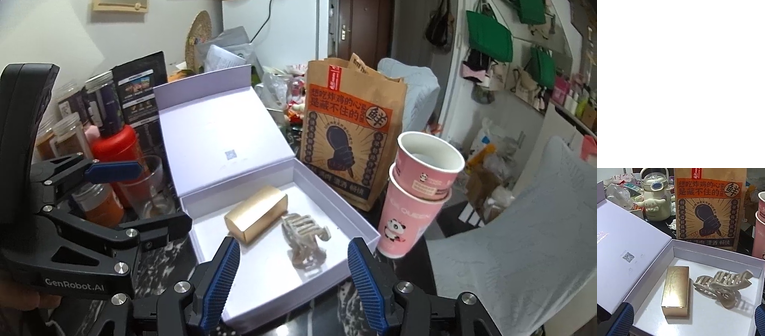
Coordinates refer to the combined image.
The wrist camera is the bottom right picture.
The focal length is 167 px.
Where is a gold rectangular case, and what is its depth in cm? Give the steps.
Position in the image: (676, 293)
Opposite edges: (663, 291), (689, 292)
Apparent span = sqrt((689 - 663)^2 + (292 - 291)^2) = 26 px
Physical span: about 4.8 cm
Distance = focal length * physical span / apparent span = 167 * 4.8 / 26 = 30.8 cm
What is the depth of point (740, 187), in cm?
31.5
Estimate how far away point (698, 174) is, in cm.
29.8
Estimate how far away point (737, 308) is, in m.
0.308
